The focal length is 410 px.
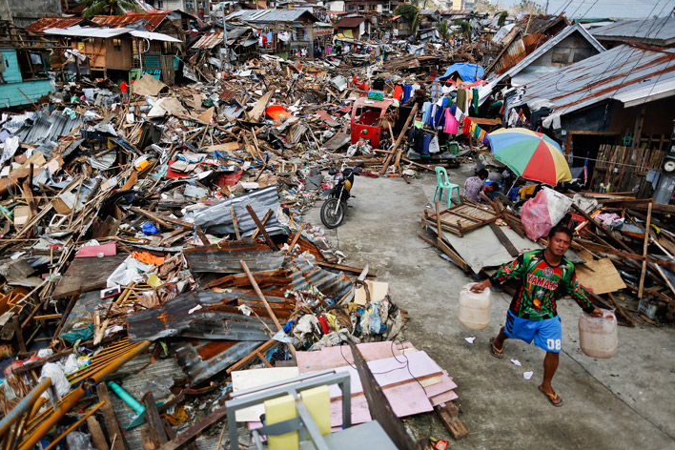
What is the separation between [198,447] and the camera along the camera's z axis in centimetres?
384

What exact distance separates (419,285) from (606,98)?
689 centimetres

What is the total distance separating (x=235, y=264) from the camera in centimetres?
589

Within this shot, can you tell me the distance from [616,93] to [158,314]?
10.3 meters

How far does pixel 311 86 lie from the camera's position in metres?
22.8

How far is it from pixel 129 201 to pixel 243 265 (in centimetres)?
473

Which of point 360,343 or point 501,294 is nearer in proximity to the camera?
point 360,343

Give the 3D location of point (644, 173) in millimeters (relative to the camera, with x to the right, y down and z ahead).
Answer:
(6390, -1084, 8529)

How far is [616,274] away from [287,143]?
10640 mm

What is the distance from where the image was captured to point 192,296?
203 inches

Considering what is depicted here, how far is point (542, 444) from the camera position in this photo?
3.95 m

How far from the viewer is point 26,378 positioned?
439cm

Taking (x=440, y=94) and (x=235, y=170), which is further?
(x=440, y=94)

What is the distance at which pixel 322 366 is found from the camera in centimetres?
449

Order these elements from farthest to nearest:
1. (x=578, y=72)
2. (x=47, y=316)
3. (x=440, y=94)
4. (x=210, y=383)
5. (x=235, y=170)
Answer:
(x=440, y=94)
(x=578, y=72)
(x=235, y=170)
(x=47, y=316)
(x=210, y=383)

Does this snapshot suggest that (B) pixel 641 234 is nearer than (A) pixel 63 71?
Yes

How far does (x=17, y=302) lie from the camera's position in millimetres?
6211

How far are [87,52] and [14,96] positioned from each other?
6006mm

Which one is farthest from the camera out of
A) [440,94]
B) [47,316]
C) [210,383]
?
[440,94]

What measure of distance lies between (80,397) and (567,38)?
20726 millimetres

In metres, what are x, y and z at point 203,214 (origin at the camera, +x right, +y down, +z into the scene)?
(-2.38, -0.20, 7.26)

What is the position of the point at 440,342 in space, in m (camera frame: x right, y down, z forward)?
(1.37, 1.56, 5.42)

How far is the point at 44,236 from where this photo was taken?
8.20m
